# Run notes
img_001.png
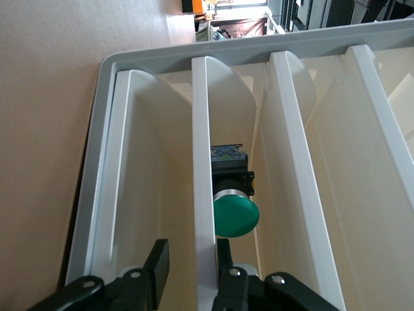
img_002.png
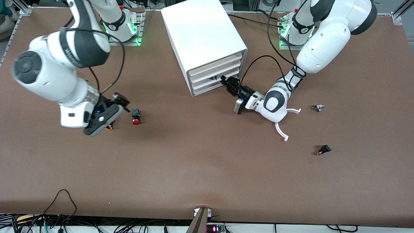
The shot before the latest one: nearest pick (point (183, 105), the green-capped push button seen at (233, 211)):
The green-capped push button seen at (233, 211)
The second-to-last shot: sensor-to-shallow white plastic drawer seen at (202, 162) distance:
17.0cm
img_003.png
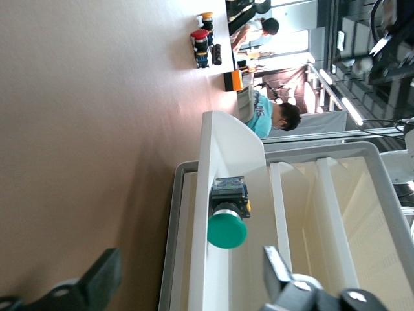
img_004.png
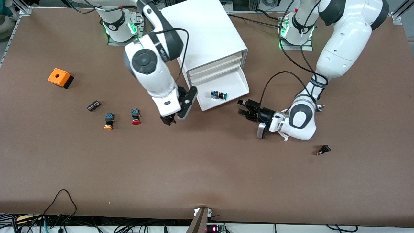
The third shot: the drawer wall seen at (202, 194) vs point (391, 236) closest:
The drawer wall seen at (202, 194)
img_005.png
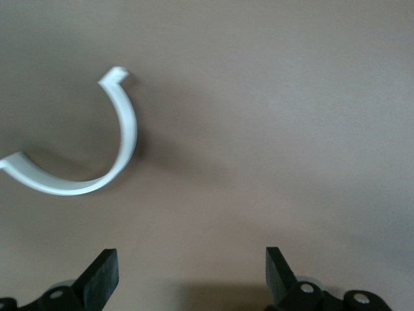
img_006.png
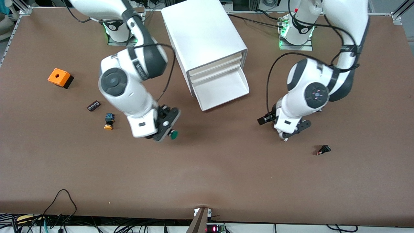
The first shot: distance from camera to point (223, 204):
16.8cm
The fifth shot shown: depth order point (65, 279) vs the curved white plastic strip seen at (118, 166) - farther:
Point (65, 279)
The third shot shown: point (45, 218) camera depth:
16.3cm
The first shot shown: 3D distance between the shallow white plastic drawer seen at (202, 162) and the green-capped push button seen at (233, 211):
3.9cm
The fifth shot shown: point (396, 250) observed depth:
35.9cm
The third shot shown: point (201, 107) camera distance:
60.0cm
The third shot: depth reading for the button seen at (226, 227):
22.7cm
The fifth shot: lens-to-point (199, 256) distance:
35.5cm
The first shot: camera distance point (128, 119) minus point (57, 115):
5.1cm
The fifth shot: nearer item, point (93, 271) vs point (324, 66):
Point (93, 271)
